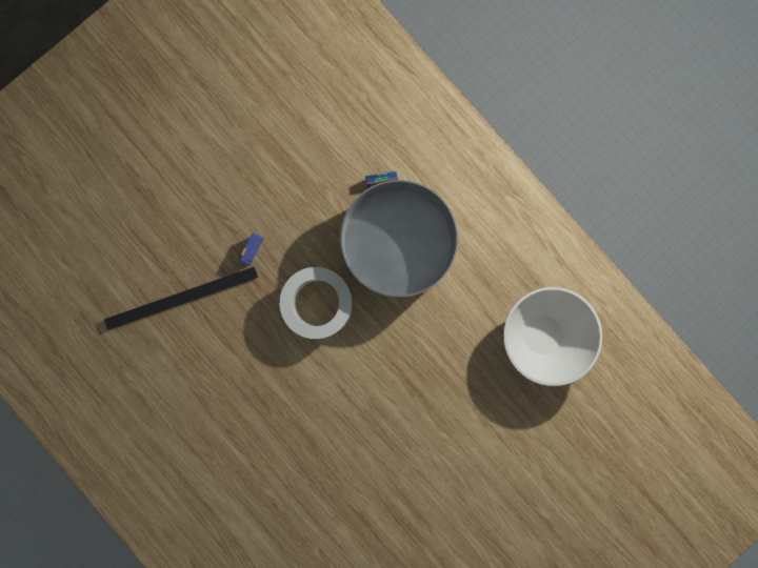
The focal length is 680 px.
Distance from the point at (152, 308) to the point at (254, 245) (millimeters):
202 mm
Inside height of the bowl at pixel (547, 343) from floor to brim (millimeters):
63 mm
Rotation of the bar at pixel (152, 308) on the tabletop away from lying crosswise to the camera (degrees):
19°
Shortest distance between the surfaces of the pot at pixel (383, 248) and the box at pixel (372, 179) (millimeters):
12 mm
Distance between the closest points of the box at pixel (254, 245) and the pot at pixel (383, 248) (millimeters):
134 mm
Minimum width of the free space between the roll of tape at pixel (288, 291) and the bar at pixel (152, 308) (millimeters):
52 mm
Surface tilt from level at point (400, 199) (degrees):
0°
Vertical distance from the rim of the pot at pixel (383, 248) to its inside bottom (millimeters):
76 mm
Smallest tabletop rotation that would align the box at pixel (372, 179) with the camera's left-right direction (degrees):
9°
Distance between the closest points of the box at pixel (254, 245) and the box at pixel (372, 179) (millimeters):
194 mm
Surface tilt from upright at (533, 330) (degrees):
90°
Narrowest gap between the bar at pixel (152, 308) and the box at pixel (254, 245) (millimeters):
5 mm
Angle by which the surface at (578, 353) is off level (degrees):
54°
